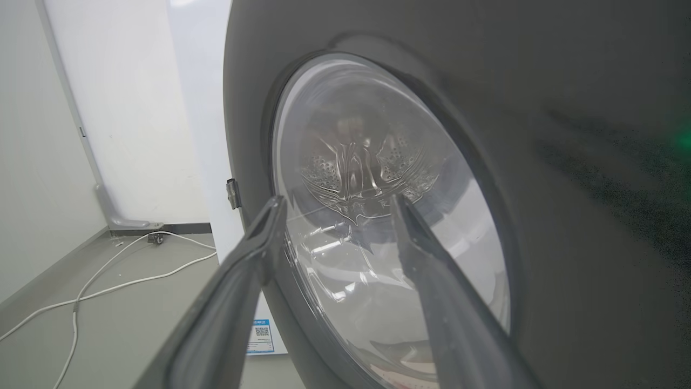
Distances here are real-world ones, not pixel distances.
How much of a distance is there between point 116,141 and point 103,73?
9.63 inches

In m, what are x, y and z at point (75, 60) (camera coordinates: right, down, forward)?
(-0.916, -0.437, 0.852)

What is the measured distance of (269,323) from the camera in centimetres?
56.4

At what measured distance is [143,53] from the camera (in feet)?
2.815

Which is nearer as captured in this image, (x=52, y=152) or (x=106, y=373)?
(x=106, y=373)

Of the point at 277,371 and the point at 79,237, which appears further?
the point at 79,237

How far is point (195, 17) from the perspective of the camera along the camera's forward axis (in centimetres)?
34.3

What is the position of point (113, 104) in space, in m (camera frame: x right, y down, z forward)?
(-0.825, -0.300, 0.918)

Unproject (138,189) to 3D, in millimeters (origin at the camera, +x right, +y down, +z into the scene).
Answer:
(-832, 8, 1055)

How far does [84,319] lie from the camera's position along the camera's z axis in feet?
2.431

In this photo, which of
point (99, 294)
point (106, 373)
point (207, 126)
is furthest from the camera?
point (99, 294)

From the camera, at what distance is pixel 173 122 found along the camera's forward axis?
0.956 meters

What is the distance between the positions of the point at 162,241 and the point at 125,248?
139 mm

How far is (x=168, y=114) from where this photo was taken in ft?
3.102

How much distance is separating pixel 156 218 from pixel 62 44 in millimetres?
695

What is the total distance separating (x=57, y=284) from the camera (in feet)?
2.815

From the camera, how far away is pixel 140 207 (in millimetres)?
1087

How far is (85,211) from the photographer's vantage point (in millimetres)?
966

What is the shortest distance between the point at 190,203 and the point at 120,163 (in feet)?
0.974

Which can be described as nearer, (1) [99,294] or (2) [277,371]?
(2) [277,371]

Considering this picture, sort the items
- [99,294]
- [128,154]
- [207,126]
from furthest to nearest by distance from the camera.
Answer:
[128,154], [99,294], [207,126]

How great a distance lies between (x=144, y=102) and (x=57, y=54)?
0.317 meters

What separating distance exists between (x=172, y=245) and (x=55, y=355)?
493 millimetres
